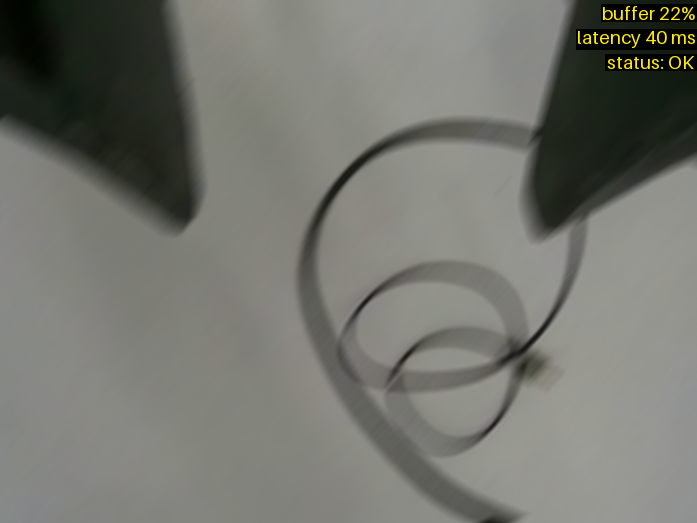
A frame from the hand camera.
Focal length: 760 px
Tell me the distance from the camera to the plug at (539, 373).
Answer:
14.5 inches
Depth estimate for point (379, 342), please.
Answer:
14.6 inches
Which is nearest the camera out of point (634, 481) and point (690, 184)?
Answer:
Point (690, 184)
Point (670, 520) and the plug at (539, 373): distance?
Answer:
5.3 inches
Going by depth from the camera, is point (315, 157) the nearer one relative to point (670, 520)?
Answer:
Yes
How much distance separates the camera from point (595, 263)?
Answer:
14.3 inches
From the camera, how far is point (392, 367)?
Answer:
14.8 inches
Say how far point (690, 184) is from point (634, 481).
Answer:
6.5 inches
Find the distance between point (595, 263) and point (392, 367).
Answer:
4.3 inches
